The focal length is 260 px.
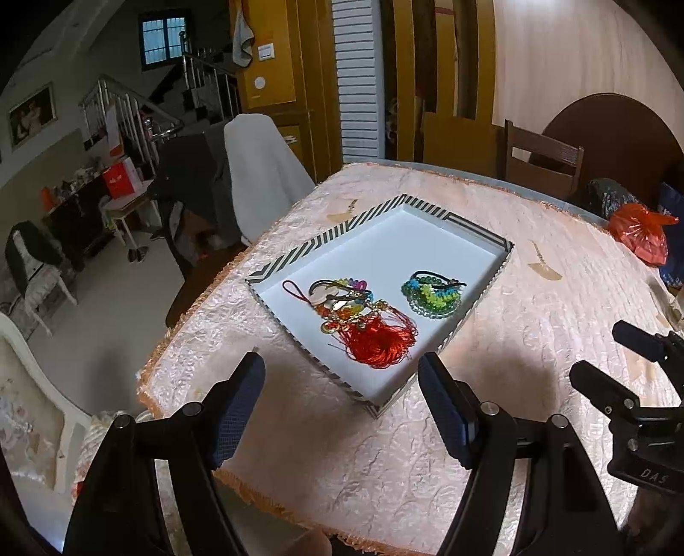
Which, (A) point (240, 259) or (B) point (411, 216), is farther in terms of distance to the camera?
(B) point (411, 216)

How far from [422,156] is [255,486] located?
50.12 inches

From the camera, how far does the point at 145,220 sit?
2.21 meters

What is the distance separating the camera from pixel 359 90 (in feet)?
3.08

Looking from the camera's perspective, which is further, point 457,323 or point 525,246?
point 525,246

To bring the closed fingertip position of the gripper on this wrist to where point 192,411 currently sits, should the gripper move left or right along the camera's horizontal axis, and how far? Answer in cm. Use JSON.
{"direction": "left", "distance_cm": 4.9}

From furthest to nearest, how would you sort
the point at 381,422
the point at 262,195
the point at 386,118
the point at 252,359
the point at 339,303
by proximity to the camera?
the point at 386,118 → the point at 262,195 → the point at 339,303 → the point at 381,422 → the point at 252,359

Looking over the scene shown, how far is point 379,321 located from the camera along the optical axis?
0.30 metres

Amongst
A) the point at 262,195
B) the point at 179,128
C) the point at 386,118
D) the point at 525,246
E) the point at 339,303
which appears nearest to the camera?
the point at 339,303

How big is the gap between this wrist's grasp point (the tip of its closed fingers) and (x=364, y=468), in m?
0.14

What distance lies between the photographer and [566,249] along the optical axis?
0.39 metres

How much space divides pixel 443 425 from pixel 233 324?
0.29 metres

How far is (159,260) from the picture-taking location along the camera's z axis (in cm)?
178.0

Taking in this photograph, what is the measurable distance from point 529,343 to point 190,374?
411 mm

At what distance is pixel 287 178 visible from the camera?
935 mm

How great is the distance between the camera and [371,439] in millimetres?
209

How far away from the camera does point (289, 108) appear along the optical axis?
1008 mm

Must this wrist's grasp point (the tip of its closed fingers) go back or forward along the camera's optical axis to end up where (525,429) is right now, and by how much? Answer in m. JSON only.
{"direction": "back", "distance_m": 0.069}

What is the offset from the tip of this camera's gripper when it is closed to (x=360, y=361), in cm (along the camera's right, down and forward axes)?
(1.9, 4.2, 13.4)

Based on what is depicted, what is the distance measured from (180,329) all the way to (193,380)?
8.7cm

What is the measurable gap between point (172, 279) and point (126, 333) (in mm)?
525

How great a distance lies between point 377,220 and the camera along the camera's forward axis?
44.3 centimetres

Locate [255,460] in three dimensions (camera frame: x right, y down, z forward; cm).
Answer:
(-8.1, 16.0, 19.6)

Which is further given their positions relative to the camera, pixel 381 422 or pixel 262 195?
pixel 262 195

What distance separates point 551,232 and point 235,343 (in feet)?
2.07

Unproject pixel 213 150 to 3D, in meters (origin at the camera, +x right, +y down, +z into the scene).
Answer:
(-0.465, -0.494, 0.776)

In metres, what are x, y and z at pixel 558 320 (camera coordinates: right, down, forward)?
(0.305, 0.047, 0.277)
